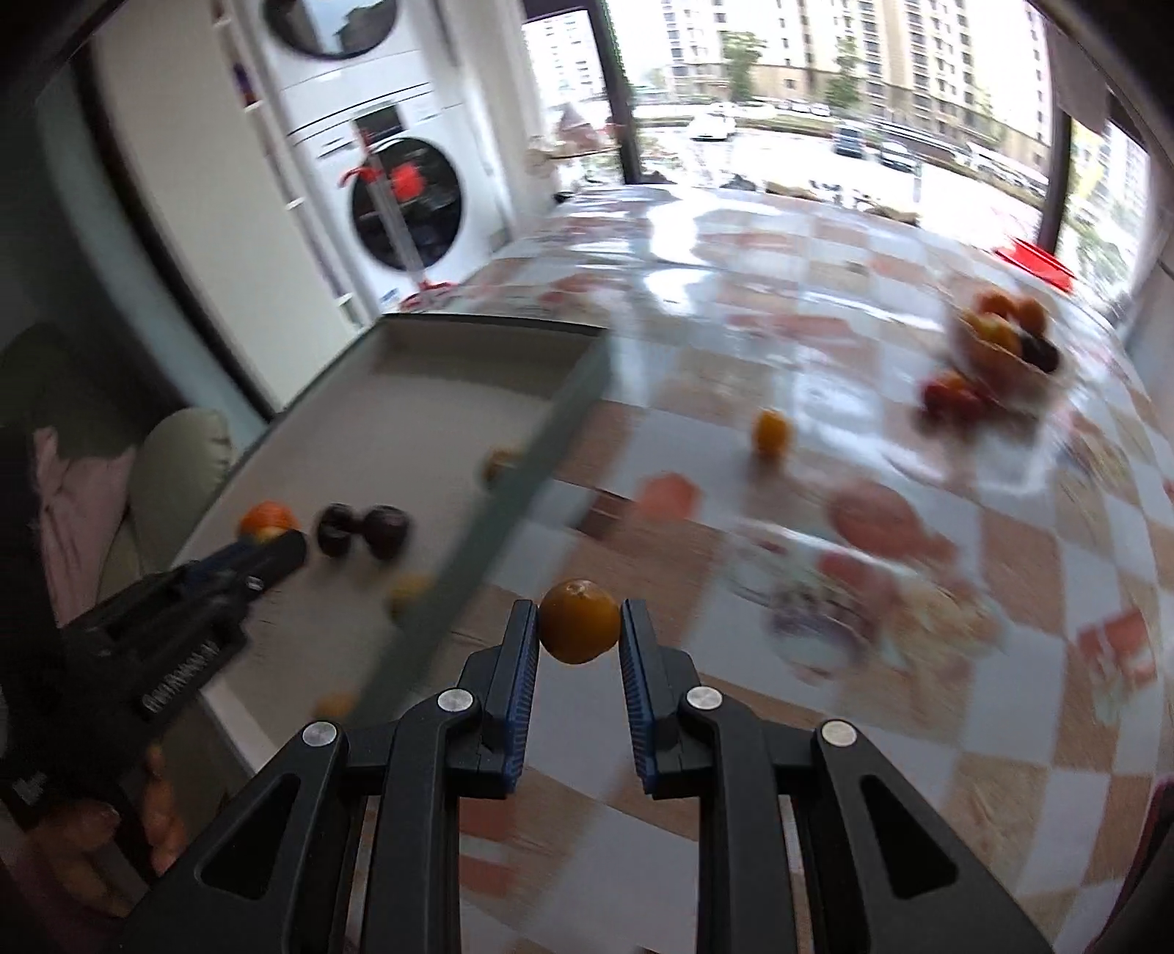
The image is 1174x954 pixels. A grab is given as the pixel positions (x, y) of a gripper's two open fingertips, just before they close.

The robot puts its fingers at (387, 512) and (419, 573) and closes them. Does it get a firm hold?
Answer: Yes

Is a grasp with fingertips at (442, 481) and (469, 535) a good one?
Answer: No

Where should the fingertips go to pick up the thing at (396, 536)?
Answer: [[363, 559], [433, 539]]

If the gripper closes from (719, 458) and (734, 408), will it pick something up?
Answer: No

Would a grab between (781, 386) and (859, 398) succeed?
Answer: No

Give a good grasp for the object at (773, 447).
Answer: [[732, 444], [804, 442]]

